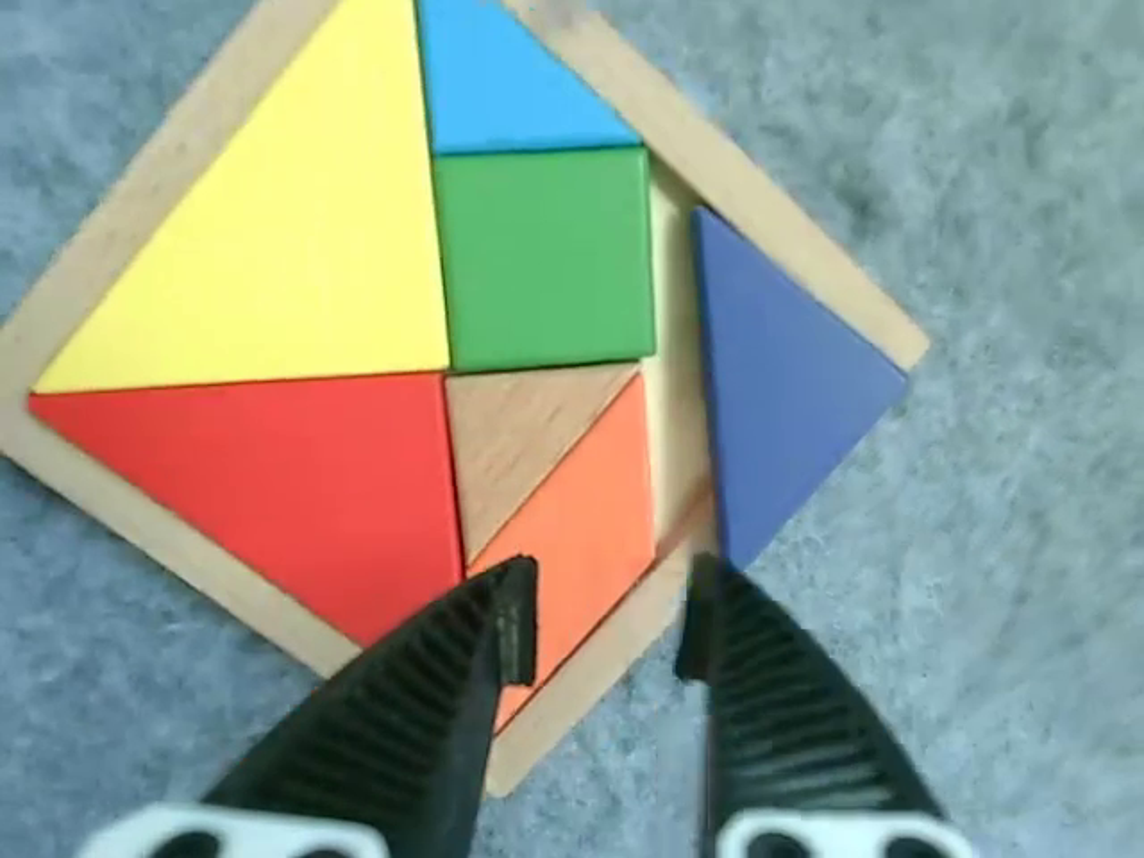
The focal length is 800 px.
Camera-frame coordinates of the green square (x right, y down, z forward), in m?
(-0.008, -0.032, 0.133)
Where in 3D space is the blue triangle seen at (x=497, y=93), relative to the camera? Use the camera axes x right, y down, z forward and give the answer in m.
(-0.015, -0.053, 0.128)
